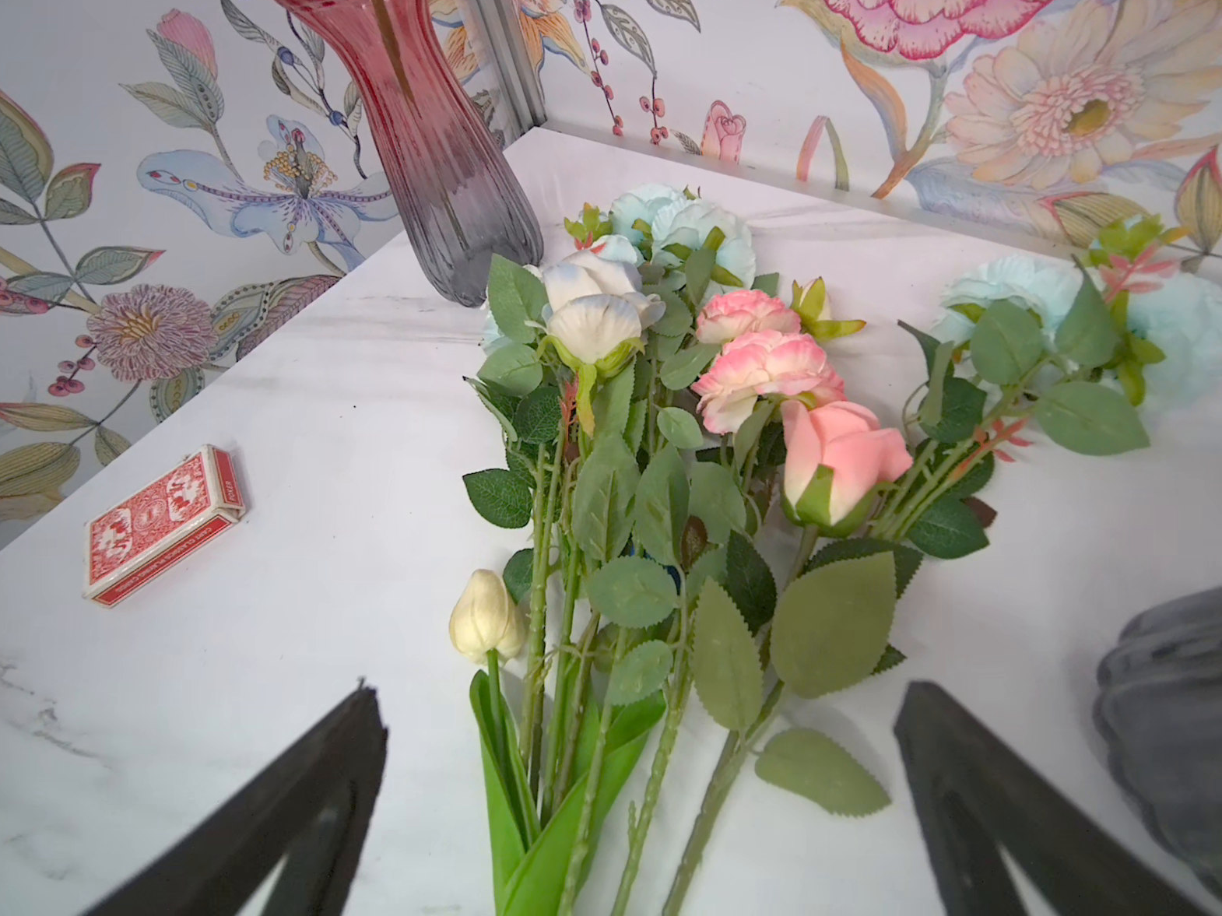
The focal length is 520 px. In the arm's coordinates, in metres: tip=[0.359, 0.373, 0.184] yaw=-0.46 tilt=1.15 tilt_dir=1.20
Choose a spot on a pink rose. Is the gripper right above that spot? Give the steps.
Pink rose: at (767, 363)
Going straight down, the gripper lands at: (711, 814)
Gap right in the image ≈ 0.045 m
Gap up in the image ≈ 0.165 m
Image right, in the arm's axes = (cos(yaw), sin(yaw)) = (cos(-0.46), sin(-0.46)) = (0.896, -0.444)
Image up, in the arm's axes = (-sin(yaw), cos(yaw)) = (0.444, 0.896)
Move = gap right × image right + gap up × image up = 0.045 × (0.896, -0.444) + 0.165 × (0.444, 0.896) = (0.114, 0.128) m
Target = tip + move = (0.359, 0.373) + (0.114, 0.128) = (0.473, 0.501) m
Length of the move = √(0.114² + 0.128²) = 0.171 m
Lined up (within 0.02 m)? 0.171 ≥ 0.02, so no
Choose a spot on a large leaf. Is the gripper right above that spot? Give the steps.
Large leaf: at (803, 762)
Going straight down, the gripper lands at: (711, 814)
Gap right in the image ≈ 0.039 m
Gap up in the image ≈ 0.016 m
Image right, in the arm's axes = (cos(yaw), sin(yaw)) = (cos(-0.46), sin(-0.46)) = (0.896, -0.444)
Image up, in the arm's axes = (-sin(yaw), cos(yaw)) = (0.444, 0.896)
Move = gap right × image right + gap up × image up = 0.039 × (0.896, -0.444) + 0.016 × (0.444, 0.896) = (0.042, -0.003) m
Target = tip + move = (0.359, 0.373) + (0.042, -0.003) = (0.401, 0.370) m
Length of the move = √(0.042² + (-0.003)²) = 0.042 m
Lined up (within 0.02 m)? 0.042 ≥ 0.02, so no
